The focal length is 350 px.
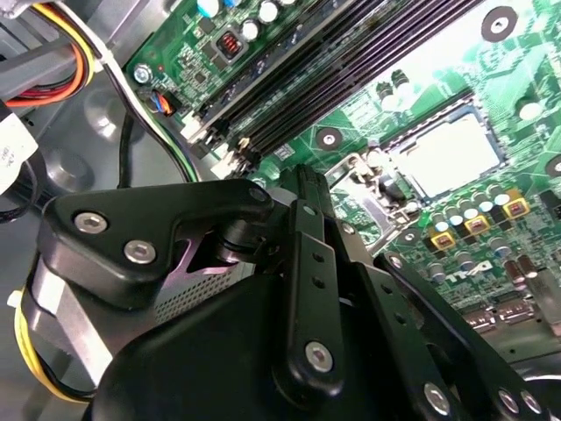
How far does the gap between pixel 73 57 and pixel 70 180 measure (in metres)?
0.102

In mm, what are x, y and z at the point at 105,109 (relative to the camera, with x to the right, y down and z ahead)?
(-87, -50, 172)

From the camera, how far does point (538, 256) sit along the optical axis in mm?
192

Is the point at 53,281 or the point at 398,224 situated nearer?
the point at 53,281

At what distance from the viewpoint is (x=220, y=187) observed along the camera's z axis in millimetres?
108

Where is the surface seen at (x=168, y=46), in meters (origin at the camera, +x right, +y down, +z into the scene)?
(-0.045, -0.066, 0.140)

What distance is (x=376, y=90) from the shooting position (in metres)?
0.144

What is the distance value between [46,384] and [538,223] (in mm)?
249

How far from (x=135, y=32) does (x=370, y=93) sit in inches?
4.00

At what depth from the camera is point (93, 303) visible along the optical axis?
0.070 m

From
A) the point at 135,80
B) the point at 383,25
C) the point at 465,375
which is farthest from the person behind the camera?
the point at 135,80

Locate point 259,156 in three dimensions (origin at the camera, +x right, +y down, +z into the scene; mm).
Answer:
(-9, -24, 161)

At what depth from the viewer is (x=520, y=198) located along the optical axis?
0.526 feet

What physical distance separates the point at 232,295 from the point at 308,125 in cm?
9.6

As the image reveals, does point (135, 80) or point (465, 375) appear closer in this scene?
point (465, 375)

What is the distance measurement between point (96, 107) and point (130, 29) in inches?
1.85

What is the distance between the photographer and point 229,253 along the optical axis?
0.110 m

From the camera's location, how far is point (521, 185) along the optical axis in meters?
0.165

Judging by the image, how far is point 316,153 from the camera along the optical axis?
6.49 inches

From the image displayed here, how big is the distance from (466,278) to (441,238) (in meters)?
0.047

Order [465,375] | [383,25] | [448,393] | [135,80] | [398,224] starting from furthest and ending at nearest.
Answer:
[398,224] → [135,80] → [383,25] → [465,375] → [448,393]

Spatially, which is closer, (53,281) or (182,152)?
(53,281)

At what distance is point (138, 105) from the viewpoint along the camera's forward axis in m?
0.148
